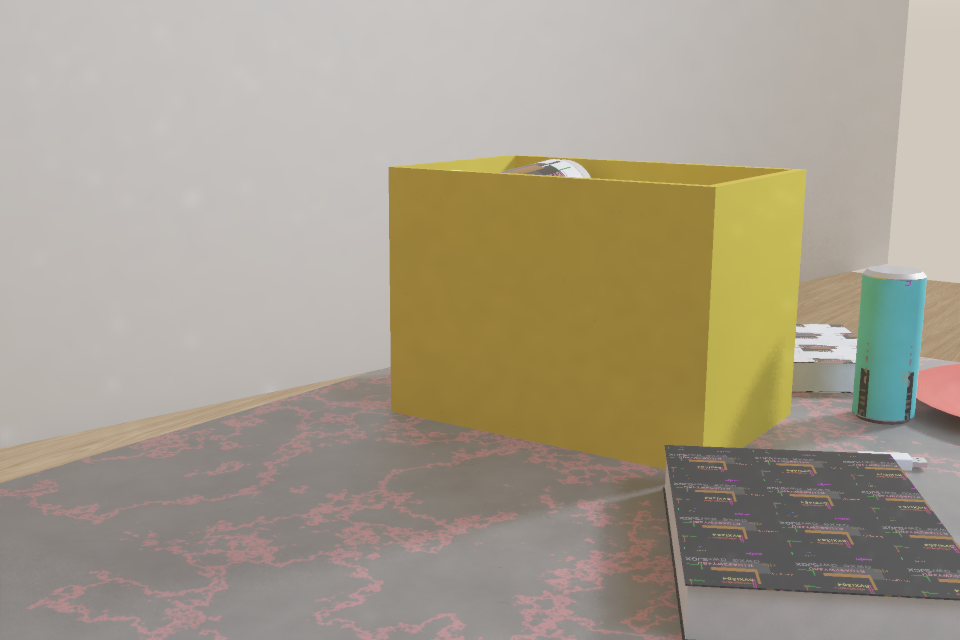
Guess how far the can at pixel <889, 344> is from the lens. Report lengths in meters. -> 0.98
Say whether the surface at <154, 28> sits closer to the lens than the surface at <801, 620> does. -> nope
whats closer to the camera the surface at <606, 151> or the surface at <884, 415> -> surface at <884, 415>
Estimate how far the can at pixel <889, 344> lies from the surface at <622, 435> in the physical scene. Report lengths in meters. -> 0.26
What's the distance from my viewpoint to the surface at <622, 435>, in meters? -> 0.90
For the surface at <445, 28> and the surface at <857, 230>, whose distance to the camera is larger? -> surface at <857, 230>
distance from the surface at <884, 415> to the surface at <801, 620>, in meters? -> 0.44
